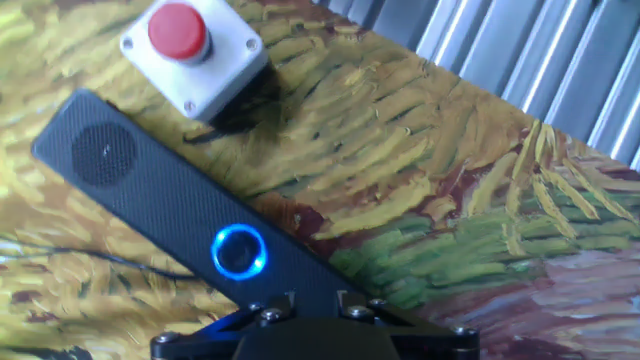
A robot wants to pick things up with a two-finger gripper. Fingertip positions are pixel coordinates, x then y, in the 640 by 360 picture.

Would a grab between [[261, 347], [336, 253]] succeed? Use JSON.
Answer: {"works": false, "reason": "off_balance"}

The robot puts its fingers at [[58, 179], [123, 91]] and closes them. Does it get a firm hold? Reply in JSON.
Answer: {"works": false, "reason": "off_balance"}

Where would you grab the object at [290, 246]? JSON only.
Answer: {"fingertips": [[166, 256], [230, 167]]}

